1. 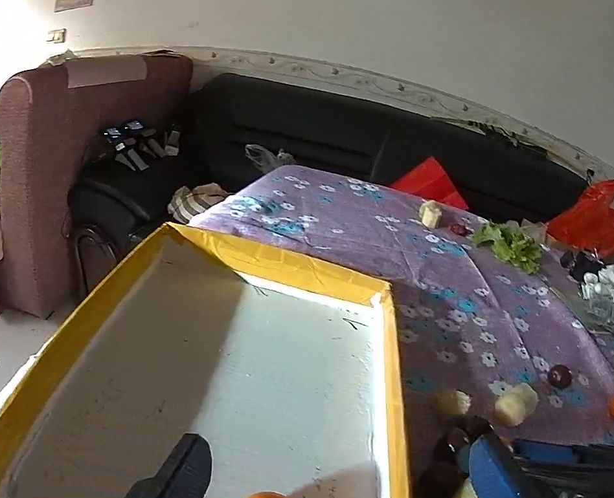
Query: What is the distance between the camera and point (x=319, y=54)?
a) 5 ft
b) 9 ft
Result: a) 5 ft
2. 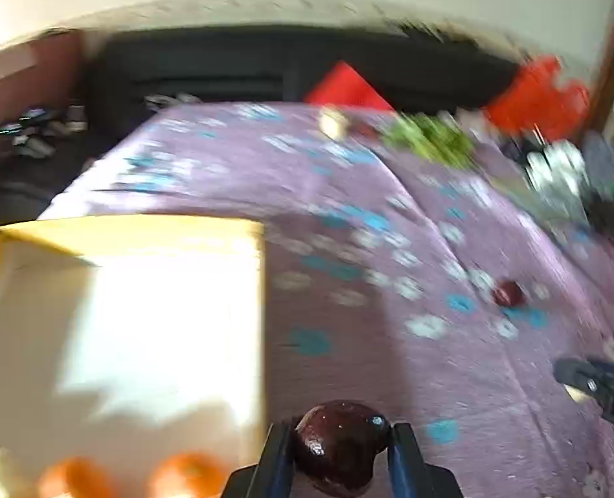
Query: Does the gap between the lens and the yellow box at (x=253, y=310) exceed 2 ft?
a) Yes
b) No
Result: b) No
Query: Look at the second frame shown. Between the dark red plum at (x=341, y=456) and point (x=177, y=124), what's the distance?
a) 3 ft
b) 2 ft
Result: b) 2 ft
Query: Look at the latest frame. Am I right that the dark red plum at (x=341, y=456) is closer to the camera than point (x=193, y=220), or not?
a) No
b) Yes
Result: b) Yes
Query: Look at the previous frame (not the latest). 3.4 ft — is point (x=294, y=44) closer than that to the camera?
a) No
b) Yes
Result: a) No
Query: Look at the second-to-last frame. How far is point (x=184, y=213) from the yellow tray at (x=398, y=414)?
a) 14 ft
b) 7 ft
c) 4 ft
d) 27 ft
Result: c) 4 ft
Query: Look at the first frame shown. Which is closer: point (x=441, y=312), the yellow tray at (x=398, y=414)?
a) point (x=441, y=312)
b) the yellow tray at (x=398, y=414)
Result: b) the yellow tray at (x=398, y=414)
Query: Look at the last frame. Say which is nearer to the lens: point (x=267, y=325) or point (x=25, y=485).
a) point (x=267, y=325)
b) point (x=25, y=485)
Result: b) point (x=25, y=485)
